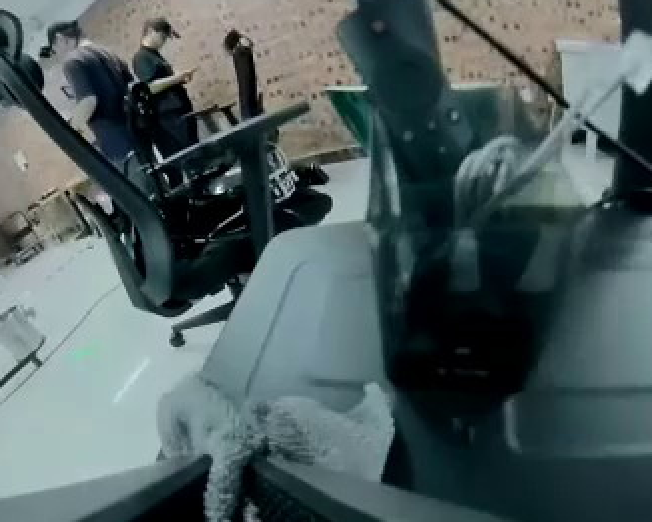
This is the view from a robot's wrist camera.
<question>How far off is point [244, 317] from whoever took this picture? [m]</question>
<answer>Somewhere near 0.204 m.</answer>
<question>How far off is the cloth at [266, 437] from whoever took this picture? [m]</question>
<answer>Somewhere near 0.094 m.</answer>
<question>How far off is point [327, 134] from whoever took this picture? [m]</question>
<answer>Somewhere near 2.785 m.</answer>
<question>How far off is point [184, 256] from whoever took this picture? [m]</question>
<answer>Somewhere near 0.631 m.</answer>
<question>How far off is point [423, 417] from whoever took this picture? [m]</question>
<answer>Somewhere near 0.128 m.</answer>
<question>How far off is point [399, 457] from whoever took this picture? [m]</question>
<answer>Somewhere near 0.121 m.</answer>
